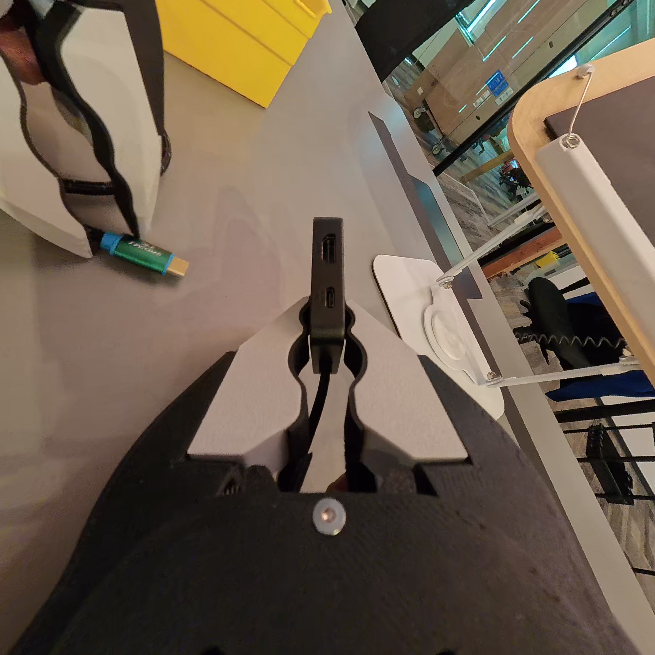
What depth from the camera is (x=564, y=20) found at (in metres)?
2.41

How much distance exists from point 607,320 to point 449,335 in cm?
187.0

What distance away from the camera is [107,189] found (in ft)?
0.51

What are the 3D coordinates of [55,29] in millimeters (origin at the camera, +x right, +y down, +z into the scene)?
(-94, -102, 94)

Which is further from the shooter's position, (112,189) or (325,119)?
(325,119)

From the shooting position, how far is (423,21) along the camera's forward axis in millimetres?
837

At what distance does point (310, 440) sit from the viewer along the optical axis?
0.493 ft

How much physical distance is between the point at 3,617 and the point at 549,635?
0.16 m

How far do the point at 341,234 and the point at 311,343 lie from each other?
0.05 meters

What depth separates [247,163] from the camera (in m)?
0.25

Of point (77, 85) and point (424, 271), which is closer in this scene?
point (77, 85)

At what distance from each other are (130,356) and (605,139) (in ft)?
1.17

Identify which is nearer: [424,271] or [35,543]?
[35,543]

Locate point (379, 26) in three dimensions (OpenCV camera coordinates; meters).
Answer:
(0.183, -1.050, 0.960)

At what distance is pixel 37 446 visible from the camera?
111mm

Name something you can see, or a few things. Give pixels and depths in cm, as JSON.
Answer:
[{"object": "switch", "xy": [326, 283], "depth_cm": 10.5}]

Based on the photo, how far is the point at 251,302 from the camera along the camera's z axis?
19.8 centimetres

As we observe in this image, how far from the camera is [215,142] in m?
0.24
